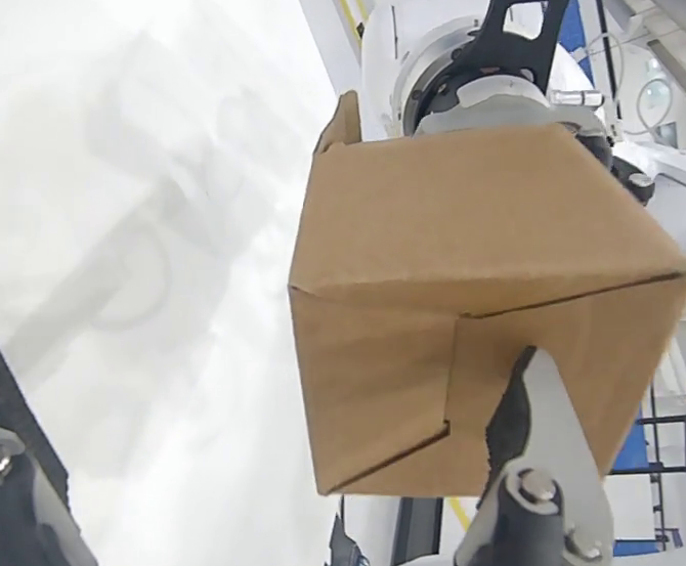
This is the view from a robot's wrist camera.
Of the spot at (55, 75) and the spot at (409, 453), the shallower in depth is the spot at (409, 453).
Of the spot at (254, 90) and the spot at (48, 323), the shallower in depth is the spot at (48, 323).
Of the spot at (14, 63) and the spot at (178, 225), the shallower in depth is the spot at (14, 63).
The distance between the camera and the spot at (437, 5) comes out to 31.8 cm.
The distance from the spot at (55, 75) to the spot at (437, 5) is 22.7 cm.
